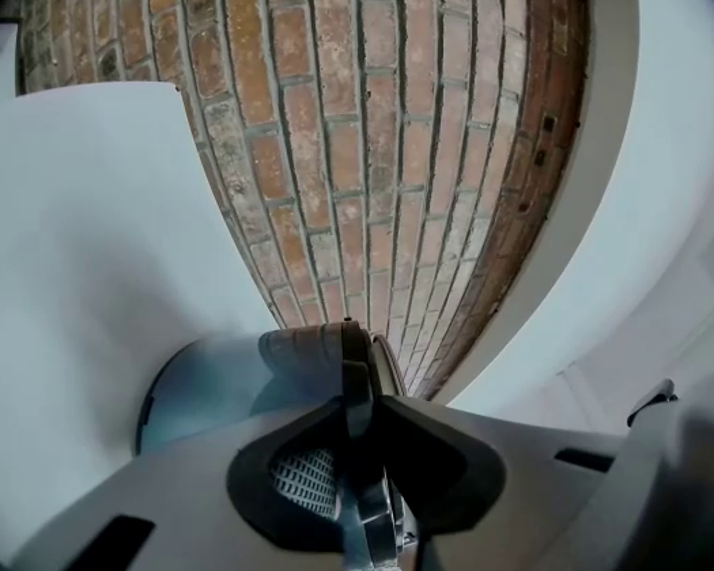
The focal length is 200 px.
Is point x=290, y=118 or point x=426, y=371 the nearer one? Point x=290, y=118
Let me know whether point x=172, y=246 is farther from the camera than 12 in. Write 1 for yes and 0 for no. 0
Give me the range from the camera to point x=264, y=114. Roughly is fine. Approximately 9 in
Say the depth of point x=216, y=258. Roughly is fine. Approximately 11 in
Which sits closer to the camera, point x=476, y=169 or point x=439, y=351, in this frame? Point x=476, y=169
